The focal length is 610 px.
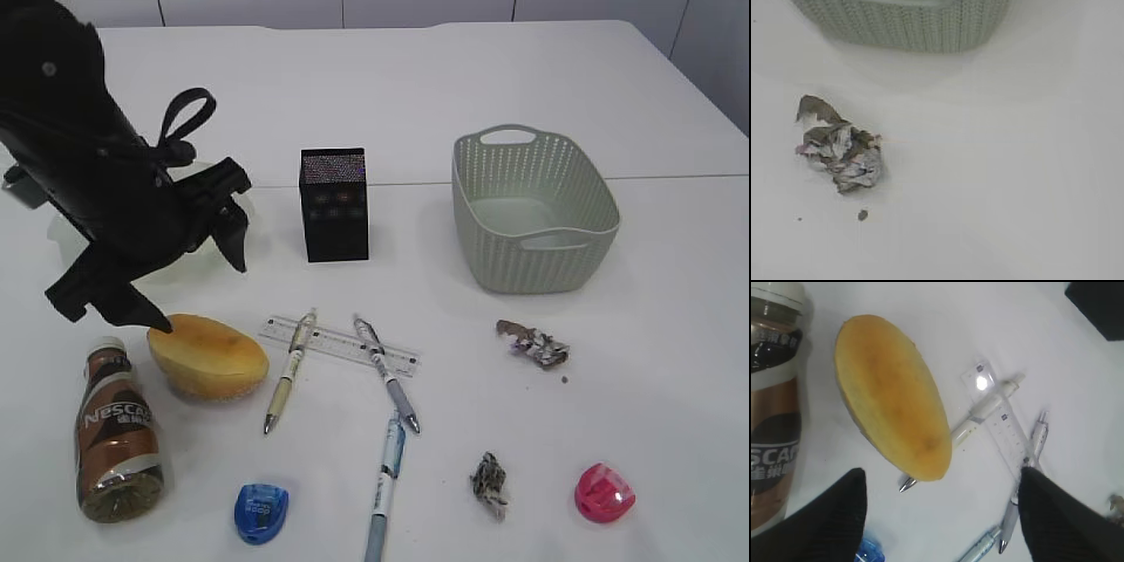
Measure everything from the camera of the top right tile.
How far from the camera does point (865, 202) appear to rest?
370 mm

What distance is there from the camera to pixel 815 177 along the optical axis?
1.239ft

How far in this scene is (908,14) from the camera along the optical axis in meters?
0.34

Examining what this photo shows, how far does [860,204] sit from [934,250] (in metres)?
0.05

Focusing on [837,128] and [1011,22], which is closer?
[837,128]

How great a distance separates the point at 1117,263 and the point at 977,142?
111 millimetres

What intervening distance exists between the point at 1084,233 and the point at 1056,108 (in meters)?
0.08

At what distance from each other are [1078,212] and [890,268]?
4.59 inches

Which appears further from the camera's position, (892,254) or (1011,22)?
(1011,22)

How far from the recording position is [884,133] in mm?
386

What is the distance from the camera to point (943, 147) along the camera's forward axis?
0.38 m

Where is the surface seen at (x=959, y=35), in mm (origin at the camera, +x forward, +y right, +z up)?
(366, 13, 62)

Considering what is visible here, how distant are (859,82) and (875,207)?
8.4cm

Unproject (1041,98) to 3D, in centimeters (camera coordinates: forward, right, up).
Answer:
(38.9, 6.6, 2.6)

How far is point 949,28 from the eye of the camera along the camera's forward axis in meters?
0.35

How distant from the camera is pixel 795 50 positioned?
40.9cm

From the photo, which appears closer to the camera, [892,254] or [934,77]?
[892,254]

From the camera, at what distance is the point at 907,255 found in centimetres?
35.7

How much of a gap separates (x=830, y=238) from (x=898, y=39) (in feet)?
0.42

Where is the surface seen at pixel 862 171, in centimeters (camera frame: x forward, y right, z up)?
(36.7, -4.5, -1.9)

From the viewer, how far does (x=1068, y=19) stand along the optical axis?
0.41 m
